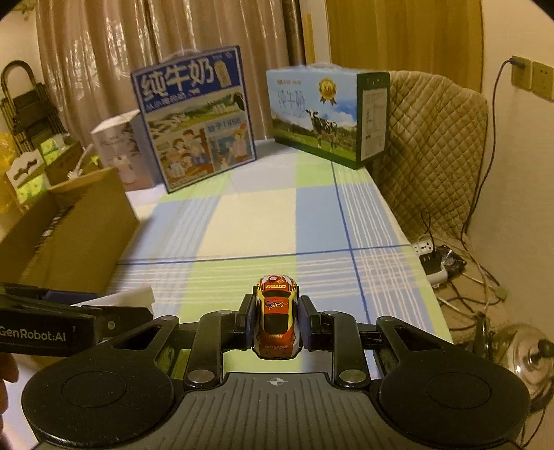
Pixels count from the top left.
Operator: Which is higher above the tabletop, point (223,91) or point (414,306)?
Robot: point (223,91)
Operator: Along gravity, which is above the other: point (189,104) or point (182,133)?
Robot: point (189,104)
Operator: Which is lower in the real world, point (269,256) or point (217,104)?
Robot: point (269,256)
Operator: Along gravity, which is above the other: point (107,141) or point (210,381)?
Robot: point (210,381)
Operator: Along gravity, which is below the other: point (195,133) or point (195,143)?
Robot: point (195,143)
